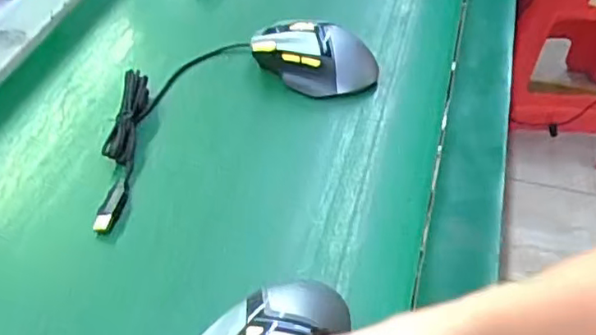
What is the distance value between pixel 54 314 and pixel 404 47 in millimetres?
386

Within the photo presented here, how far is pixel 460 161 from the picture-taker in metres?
0.471

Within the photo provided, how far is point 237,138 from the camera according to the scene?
1.617ft

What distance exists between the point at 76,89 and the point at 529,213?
1.081 metres

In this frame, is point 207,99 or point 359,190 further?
point 207,99

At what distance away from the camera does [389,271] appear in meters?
0.425

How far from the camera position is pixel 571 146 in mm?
1453

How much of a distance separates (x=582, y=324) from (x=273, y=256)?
0.207 metres

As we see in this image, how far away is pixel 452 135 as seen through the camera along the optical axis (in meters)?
0.491

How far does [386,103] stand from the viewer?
53.2cm

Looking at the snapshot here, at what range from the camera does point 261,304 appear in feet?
1.181

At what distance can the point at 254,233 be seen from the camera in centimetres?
43.3

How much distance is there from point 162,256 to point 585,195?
1226 millimetres

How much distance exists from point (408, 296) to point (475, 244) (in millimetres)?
60

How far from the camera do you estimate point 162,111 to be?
0.523 metres

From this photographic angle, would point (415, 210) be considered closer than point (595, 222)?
Yes

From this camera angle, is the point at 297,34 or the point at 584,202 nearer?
the point at 297,34

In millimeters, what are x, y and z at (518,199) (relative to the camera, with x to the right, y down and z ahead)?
(497, 71, 1364)

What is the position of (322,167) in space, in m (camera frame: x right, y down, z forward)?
(0.019, 0.000, 0.477)

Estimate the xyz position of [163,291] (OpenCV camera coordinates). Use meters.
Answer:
(-0.091, 0.084, 0.408)

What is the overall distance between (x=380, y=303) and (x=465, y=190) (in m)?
0.111

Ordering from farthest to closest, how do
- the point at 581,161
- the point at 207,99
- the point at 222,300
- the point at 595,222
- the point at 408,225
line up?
the point at 581,161 → the point at 595,222 → the point at 207,99 → the point at 408,225 → the point at 222,300

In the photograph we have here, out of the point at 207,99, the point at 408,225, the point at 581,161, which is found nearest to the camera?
the point at 408,225
